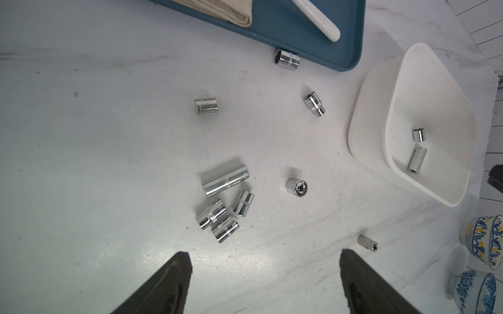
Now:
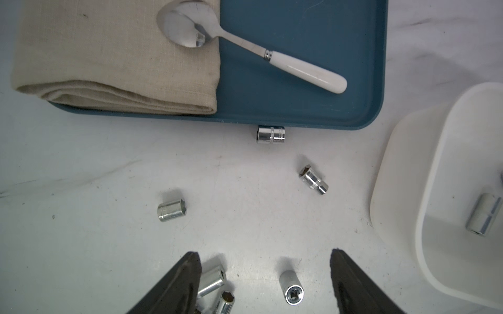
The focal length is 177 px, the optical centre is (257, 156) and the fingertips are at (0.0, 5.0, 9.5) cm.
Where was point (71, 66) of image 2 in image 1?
out of view
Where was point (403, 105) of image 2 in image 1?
[370, 64]
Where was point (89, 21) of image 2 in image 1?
out of view
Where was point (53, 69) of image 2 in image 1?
out of view
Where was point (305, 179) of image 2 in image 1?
[309, 102]
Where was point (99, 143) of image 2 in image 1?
[134, 29]
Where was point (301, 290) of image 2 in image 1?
[306, 185]
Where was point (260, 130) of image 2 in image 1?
[282, 52]
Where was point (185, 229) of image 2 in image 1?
[212, 130]
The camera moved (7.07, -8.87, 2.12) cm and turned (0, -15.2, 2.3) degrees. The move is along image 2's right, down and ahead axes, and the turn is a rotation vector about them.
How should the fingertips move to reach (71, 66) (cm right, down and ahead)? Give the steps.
Same point in image 1: out of view, so can't triangulate
Depth by eye ≈ 11.9 cm
Right of the camera ≈ -12.6 cm
Down from the camera ≈ -5.7 cm
Offset = (right, down, depth) − fingertips = (-12.6, -5.7, 11.9) − (0.0, 5.0, 9.5) = (-12.6, -10.7, 2.4) cm
Between the fingers? no
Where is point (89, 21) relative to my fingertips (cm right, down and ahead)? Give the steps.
Same point in image 1: out of view, so can't triangulate
Depth by eye ≈ 13.5 cm
Right of the camera ≈ -12.9 cm
Down from the camera ≈ -9.7 cm
Offset = (right, down, depth) − fingertips = (-12.9, -9.7, 13.5) − (0.0, 5.0, 9.5) = (-12.9, -14.7, 4.0) cm
Between the fingers? no
